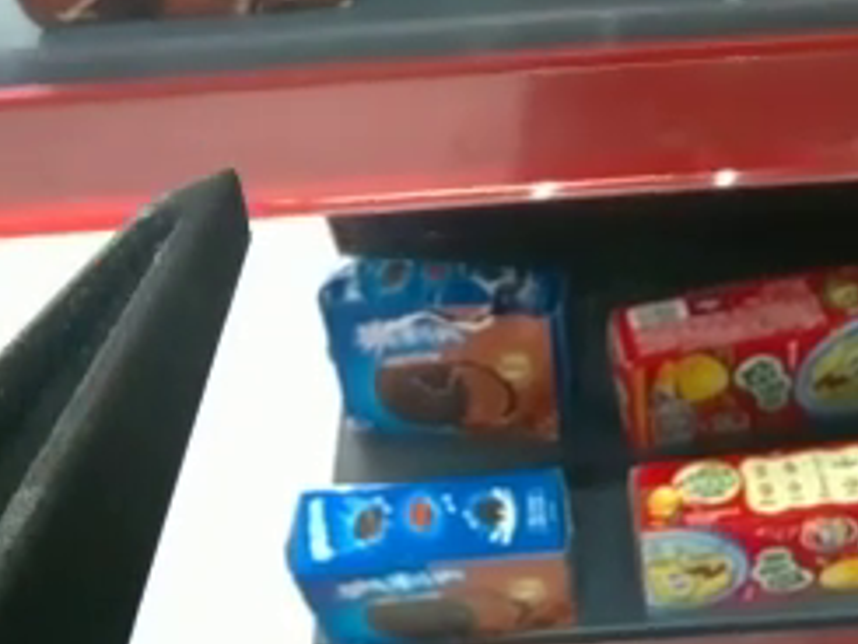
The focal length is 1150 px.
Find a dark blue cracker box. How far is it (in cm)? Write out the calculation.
Position in the image: (425, 558)
Opposite edges: (293, 575), (565, 552)
Size in pixels = sqrt((565 - 293)^2 + (575 - 552)^2) = 273 px
Actual size ≈ 12.5 cm
Distance = focal length * actual size / size in pixels = 1150 * 12.5 / 273 = 52.7 cm
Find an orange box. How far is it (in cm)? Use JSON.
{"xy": [765, 523], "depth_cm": 53.1}
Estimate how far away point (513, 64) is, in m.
0.282
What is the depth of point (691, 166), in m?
0.294
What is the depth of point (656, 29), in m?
0.284
